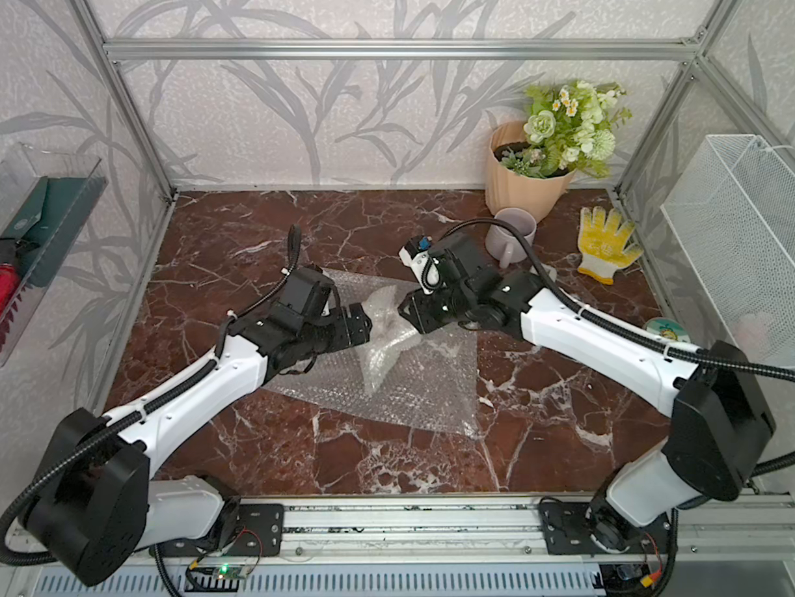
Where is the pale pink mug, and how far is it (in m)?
(502, 243), 1.034 m
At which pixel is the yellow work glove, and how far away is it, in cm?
(602, 244), 111.3 cm
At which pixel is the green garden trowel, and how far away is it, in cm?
(66, 206), 69.8 cm
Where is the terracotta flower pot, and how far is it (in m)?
(506, 188), 1.051 m
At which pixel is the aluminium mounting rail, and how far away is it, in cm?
(475, 531), 76.5 cm
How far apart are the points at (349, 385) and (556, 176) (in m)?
0.60
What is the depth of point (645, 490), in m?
0.58
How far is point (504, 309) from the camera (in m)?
0.59
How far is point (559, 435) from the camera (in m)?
0.85
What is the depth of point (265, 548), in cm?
73.1
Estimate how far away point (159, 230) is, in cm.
121.1
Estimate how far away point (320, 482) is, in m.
0.80
